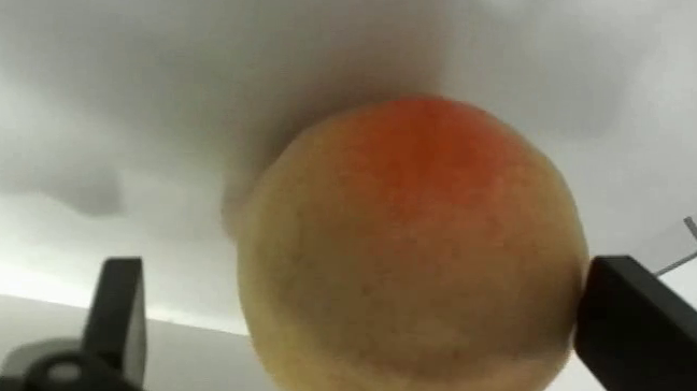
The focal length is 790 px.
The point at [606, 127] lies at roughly 22 cm from the camera.
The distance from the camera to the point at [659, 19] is 19 cm.
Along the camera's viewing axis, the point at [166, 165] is 17 cm out.
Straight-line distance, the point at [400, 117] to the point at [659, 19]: 7 cm.
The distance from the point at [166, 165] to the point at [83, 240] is 3 cm.
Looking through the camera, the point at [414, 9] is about 16 cm away.
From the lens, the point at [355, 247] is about 14 cm away.
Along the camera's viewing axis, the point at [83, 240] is 18 cm out.
